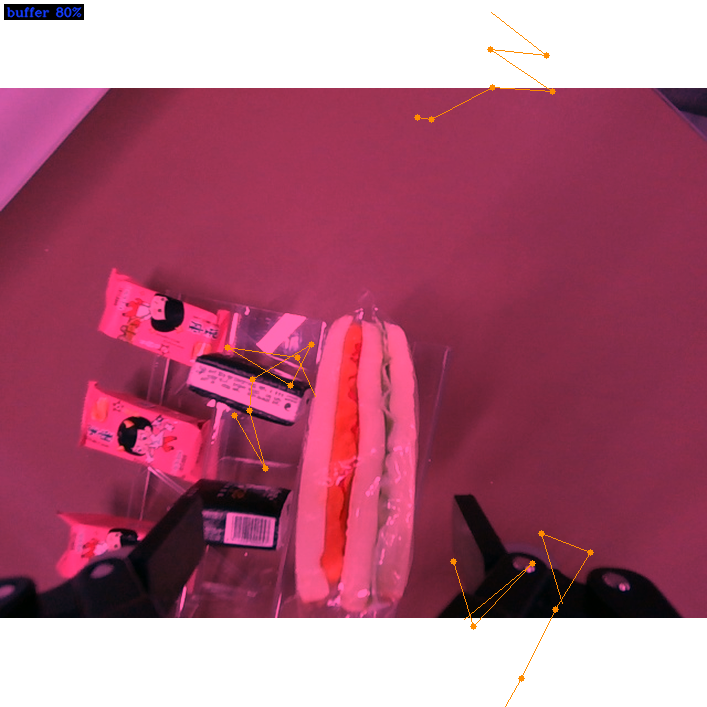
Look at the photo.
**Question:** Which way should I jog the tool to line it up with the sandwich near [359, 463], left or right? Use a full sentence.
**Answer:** The side of the gripper that the sandwich near [359, 463] is on is the right.

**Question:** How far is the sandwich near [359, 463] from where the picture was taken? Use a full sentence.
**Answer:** Measured from the camera, the sandwich near [359, 463] is 7.7in away.

